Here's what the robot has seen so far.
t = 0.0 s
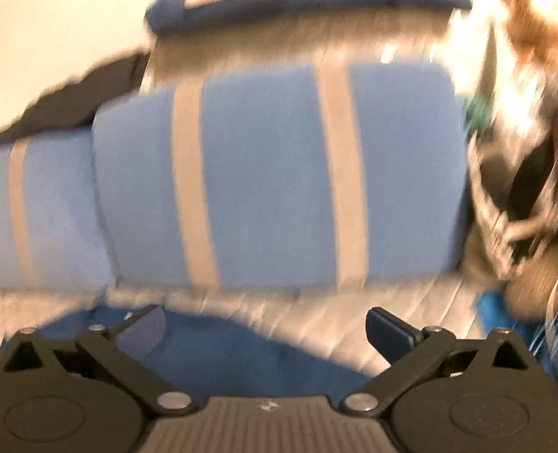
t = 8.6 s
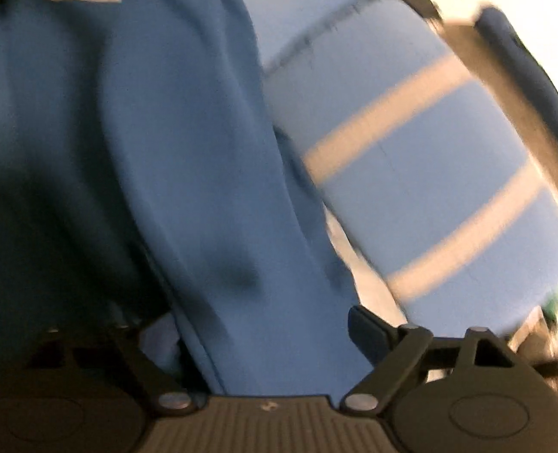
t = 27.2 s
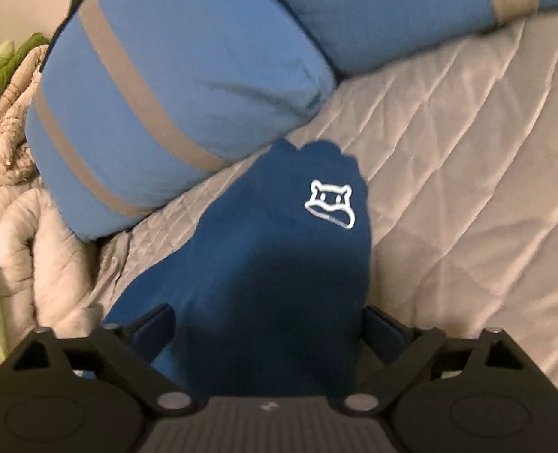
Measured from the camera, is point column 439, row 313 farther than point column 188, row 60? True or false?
false
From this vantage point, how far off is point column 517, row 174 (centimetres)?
13.9
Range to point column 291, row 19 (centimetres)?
25.3
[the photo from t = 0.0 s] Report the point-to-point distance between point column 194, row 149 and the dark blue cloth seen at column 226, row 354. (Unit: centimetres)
28.1
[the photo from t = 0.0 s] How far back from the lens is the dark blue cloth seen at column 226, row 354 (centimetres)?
37.6
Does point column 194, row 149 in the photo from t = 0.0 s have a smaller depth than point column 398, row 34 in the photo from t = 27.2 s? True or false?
false
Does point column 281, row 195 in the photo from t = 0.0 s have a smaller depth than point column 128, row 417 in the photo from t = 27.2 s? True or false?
false
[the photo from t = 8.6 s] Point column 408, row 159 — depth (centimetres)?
42.7
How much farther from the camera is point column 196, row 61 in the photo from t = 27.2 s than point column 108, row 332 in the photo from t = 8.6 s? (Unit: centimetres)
20.9
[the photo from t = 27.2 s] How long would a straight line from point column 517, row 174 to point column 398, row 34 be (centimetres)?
15.9
